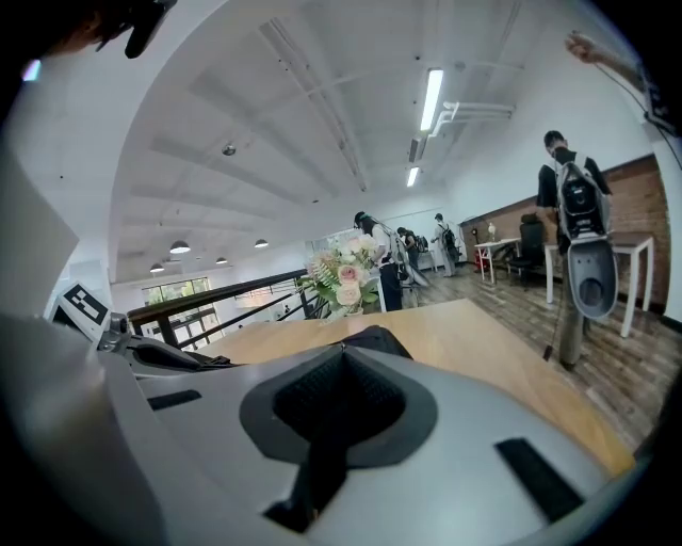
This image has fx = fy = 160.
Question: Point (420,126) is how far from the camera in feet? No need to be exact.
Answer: About 6 ft

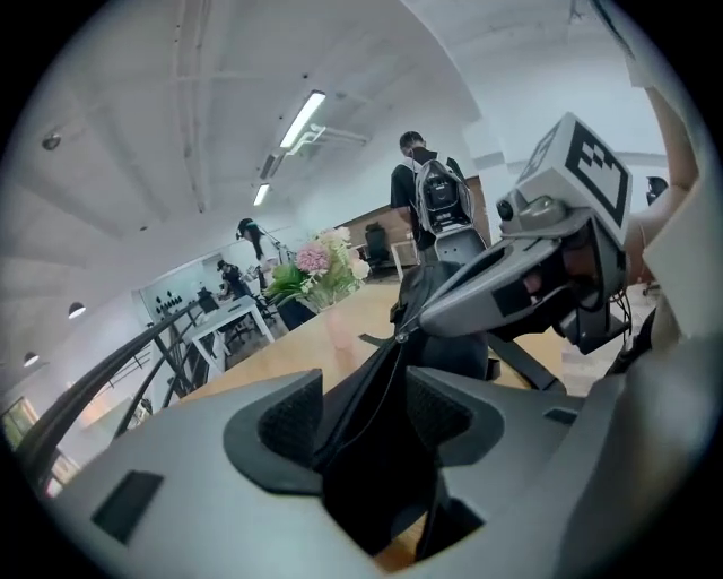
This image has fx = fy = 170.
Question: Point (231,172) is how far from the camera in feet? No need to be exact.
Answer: About 9 ft

